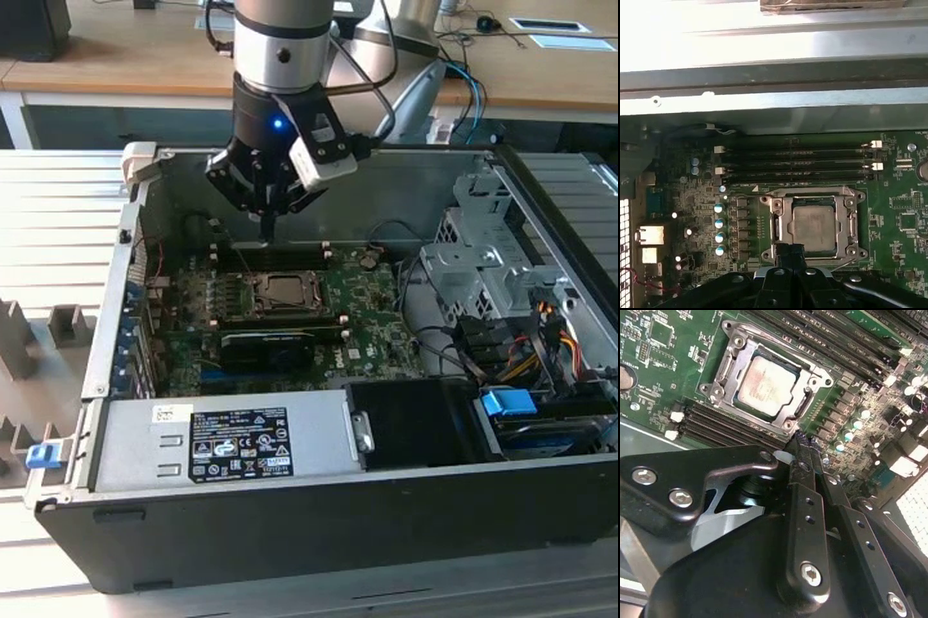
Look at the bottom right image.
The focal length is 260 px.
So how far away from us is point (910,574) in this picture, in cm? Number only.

8.7

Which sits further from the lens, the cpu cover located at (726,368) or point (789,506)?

cpu cover located at (726,368)

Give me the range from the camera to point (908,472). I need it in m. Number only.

0.240

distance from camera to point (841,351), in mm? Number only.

205

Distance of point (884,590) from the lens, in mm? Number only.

64

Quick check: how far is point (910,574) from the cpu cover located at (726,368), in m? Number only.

0.192

